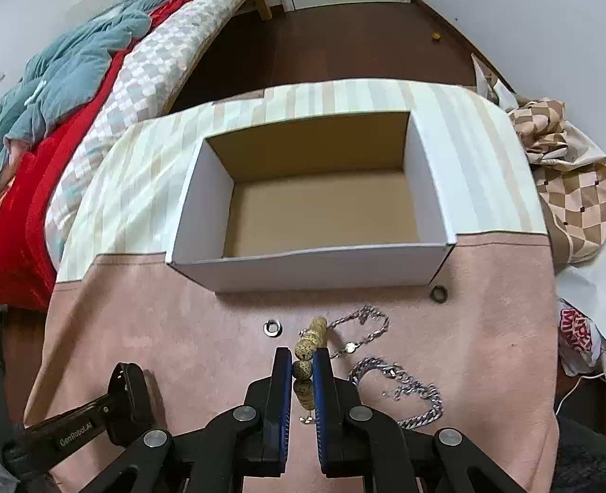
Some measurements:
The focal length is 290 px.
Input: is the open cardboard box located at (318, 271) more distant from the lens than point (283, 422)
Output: yes
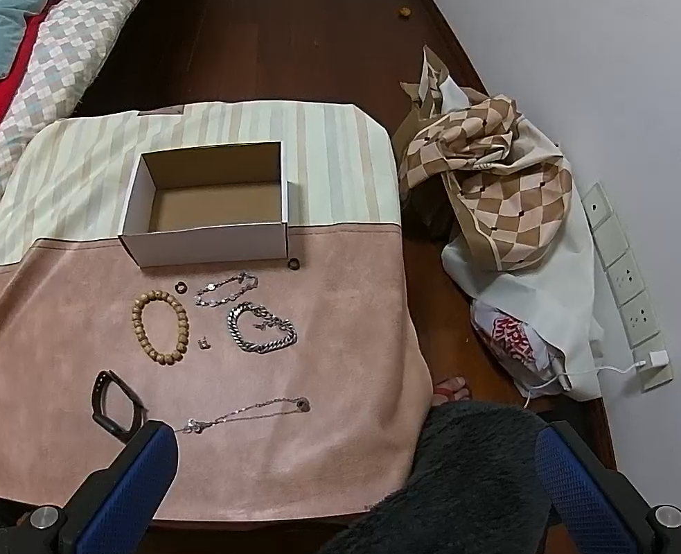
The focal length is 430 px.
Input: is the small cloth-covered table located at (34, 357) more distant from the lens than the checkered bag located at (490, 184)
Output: no
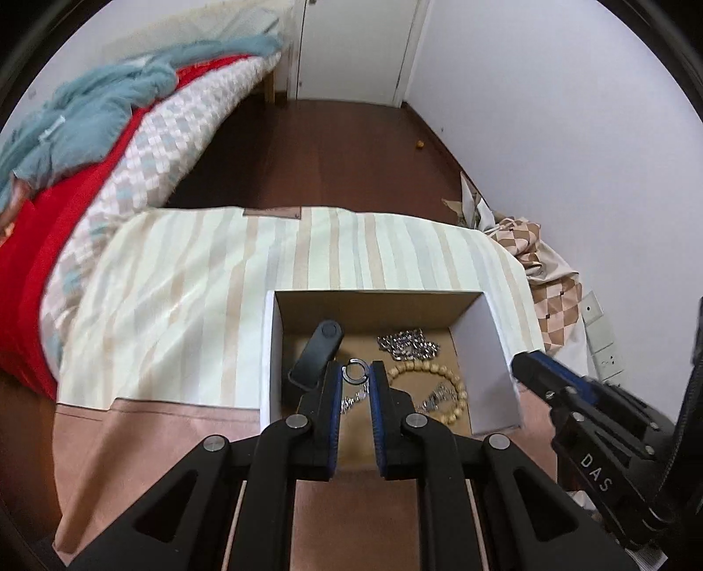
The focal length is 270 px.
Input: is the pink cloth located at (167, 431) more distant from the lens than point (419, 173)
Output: no
